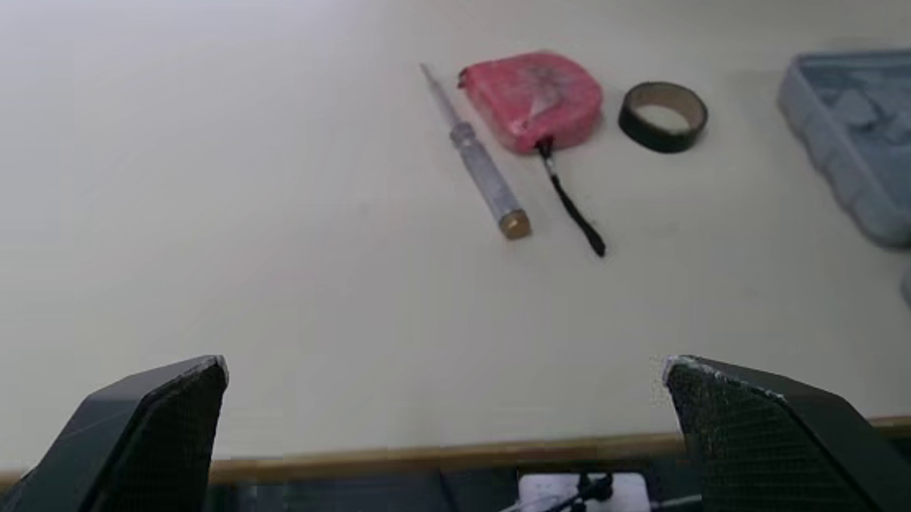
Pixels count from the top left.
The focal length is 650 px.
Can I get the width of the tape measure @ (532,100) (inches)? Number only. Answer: 2.4
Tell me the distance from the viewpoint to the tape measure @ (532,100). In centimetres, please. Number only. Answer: 31.1
